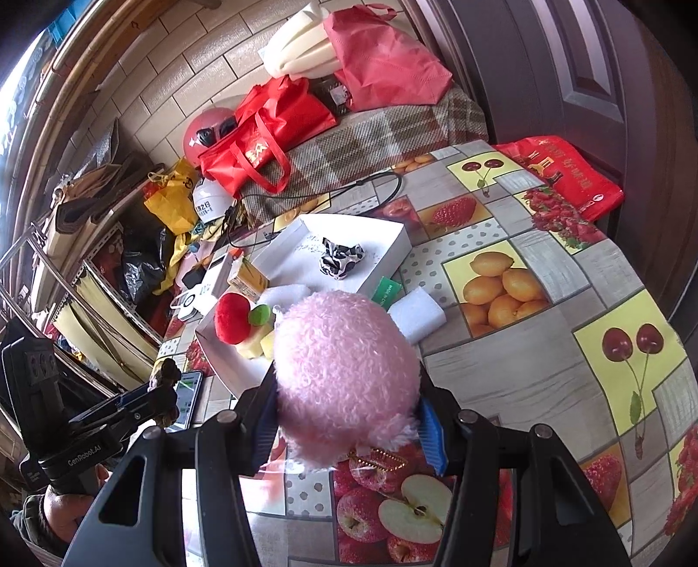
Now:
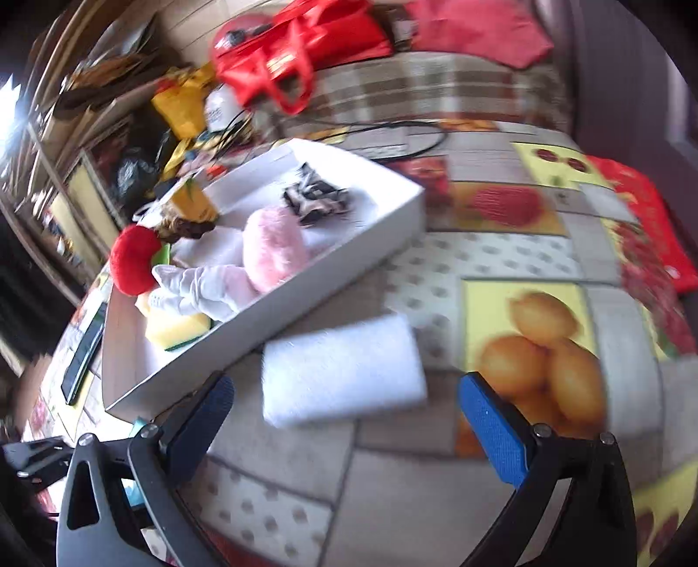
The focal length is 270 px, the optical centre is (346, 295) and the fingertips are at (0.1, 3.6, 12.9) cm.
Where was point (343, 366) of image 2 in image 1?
[400, 319]
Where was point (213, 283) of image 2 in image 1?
[310, 310]
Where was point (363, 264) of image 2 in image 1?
[388, 274]
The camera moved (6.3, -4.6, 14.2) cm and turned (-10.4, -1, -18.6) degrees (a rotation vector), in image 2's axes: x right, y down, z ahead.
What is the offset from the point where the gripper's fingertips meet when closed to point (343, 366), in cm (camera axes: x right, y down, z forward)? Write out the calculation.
Same point in image 1: (400, 319)
Lens distortion: small
Without the rotation = (400, 319) rotated by (10.4, 1, 18.6) degrees = (402, 287)
Parallax in y = 287 - 366 = -79 px
Pixels from centre = 287 - 295 = -8 px
Depth = (focal length * move down - pixels from centre * move ahead) / parallax = (270 * (-4.6) - (-8) * 14.2) / (-79) = (-1242 - (-113.6)) / (-79) = -1128.4 / (-79) = 14.3 cm
Right of the camera = (x - centre x) * depth / focal length = (343 - 346) * 14.3 / 270 = -0.2 cm
Down from the camera = (y - centre y) * depth / focal length = (366 - 295) * 14.3 / 270 = 3.8 cm
From the fingertips = (right, down, depth) - fingertips = (-0.2, 3.8, 14.3) - (0.1, 3.6, 12.9) = (-0.3, 0.2, 1.4) cm
Between the fingers? maybe
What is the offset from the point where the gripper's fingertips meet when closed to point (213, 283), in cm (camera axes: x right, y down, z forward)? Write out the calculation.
Same point in image 1: (310, 310)
Lens distortion: too large to triangulate
Depth: about 16.3 cm
Right of the camera: about -8.8 cm
Down from the camera: about -0.8 cm
From the fingertips = (right, down, depth) - fingertips = (-8.8, -0.8, 16.3) - (0.1, 3.6, 12.9) = (-8.9, -4.4, 3.4) cm
Between the fingers? no
